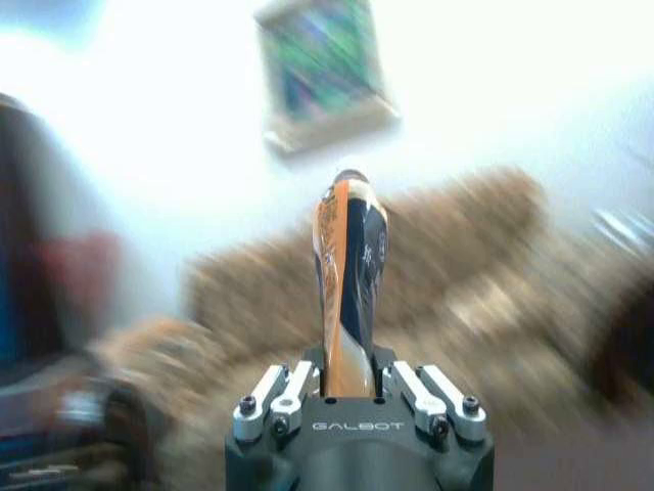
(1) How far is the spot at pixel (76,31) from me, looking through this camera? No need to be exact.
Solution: About 1.7 meters
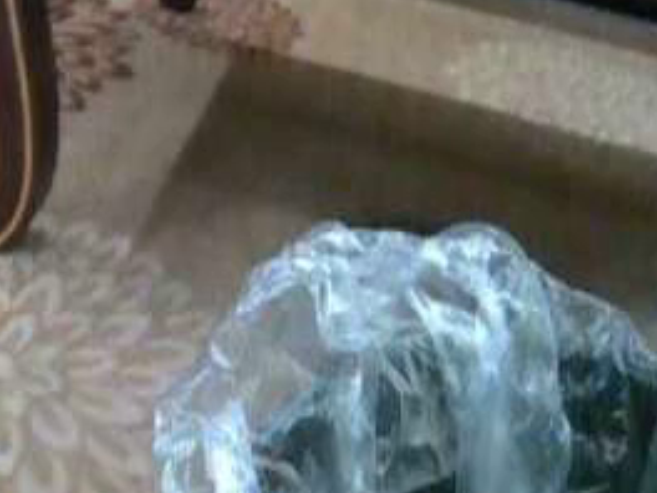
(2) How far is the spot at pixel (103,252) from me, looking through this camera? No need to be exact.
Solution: About 0.8 meters
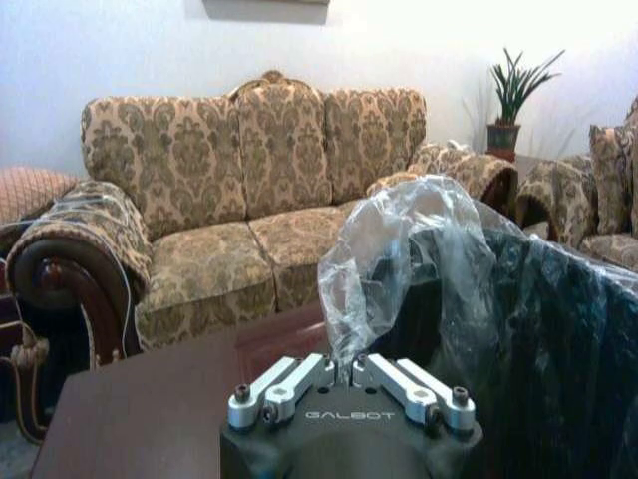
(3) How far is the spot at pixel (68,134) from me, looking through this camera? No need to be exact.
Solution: About 1.7 meters
